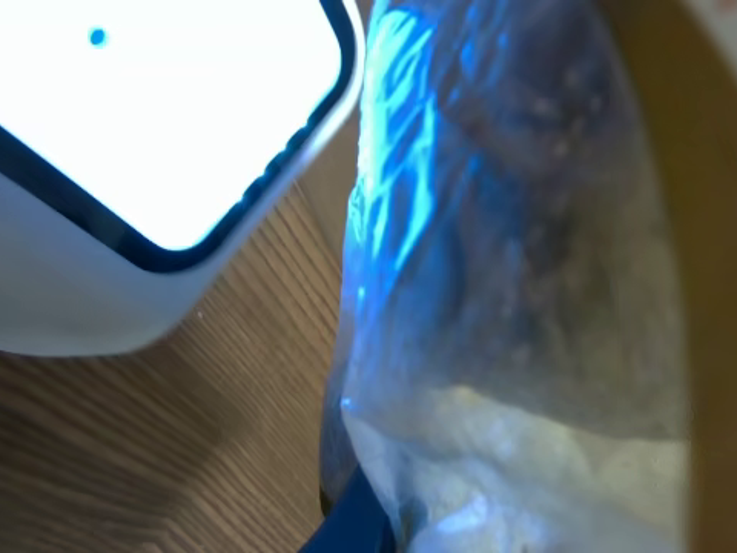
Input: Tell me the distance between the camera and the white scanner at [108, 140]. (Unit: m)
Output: 0.106 m.
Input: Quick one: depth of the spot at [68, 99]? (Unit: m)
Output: 0.098 m.
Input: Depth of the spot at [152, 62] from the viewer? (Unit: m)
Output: 0.107 m.
